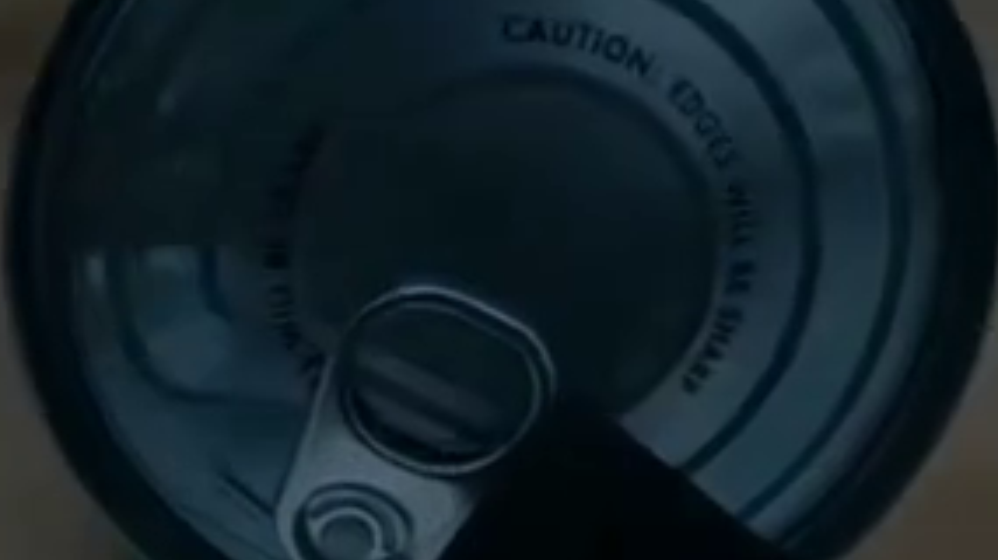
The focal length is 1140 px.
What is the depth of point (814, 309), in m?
0.12
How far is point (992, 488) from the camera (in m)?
0.15
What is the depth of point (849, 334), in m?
0.12
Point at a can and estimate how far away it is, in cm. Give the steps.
Pixel: (513, 47)
Edge pixels: (11, 283), (987, 88)
Size in pixels = √((987 − 11)² + (283 − 88)²) = 995 px
Actual size ≈ 10.1 cm
Depth = focal length × actual size / size in pixels = 1140 × 10.1 / 995 = 11.6 cm
